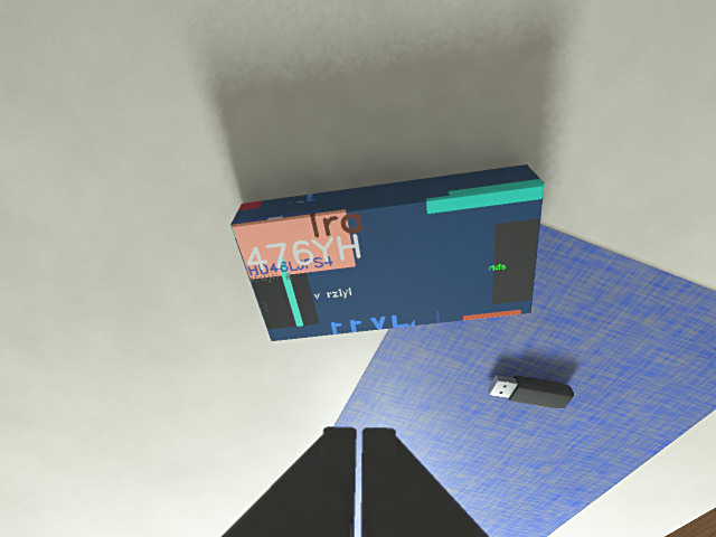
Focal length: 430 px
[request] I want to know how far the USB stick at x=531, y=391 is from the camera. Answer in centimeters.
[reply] 23.6cm
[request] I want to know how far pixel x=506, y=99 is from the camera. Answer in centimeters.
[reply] 16.0cm
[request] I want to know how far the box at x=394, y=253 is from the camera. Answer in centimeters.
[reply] 17.2cm
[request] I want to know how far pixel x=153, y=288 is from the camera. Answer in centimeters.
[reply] 20.8cm
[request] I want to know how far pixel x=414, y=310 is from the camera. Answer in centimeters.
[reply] 18.9cm
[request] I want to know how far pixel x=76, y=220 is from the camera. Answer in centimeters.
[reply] 18.8cm
